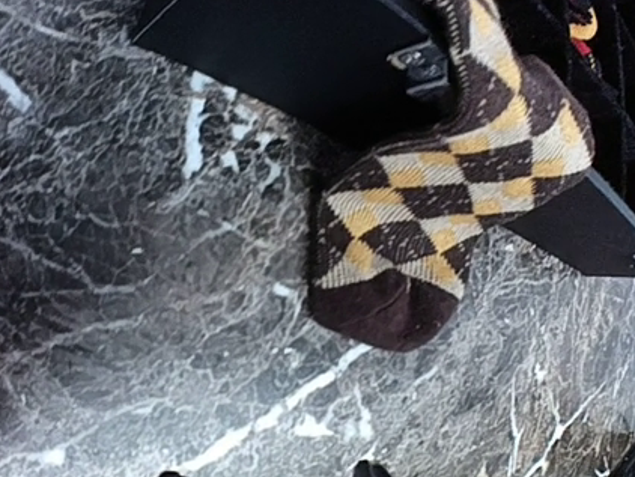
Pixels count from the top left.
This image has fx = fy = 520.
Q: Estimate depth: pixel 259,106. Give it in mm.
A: That's 174 millimeters.
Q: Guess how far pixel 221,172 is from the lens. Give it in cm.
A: Somewhere near 16.5 centimeters.
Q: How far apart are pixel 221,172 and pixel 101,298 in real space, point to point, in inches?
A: About 2.2 inches.
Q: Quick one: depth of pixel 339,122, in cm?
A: Maybe 17.8 centimeters.
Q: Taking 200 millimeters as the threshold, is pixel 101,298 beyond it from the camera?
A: nope
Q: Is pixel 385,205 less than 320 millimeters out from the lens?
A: yep
